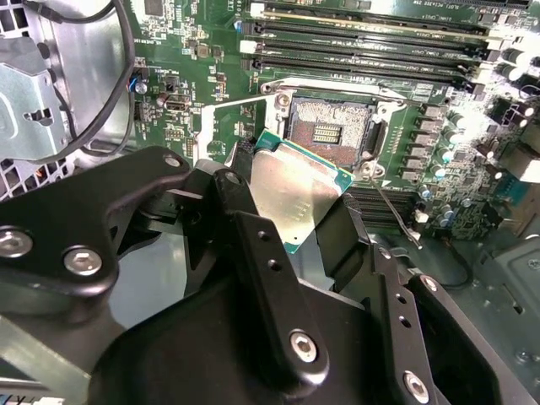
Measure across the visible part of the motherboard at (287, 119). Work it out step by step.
Physical span ≈ 28.8 cm
Edges: (136, 119), (534, 119)
Apparent span = 534 − 136 = 398 px
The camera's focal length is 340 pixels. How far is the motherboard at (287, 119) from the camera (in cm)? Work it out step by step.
Depth = focal length × physical span / apparent span = 340 × 28.8 / 398 = 24.6 cm
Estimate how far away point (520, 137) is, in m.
0.246
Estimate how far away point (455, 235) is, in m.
0.300
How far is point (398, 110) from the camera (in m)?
0.236
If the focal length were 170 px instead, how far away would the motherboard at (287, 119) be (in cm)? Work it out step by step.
Depth = focal length × physical span / apparent span = 170 × 28.8 / 398 = 12.3 cm
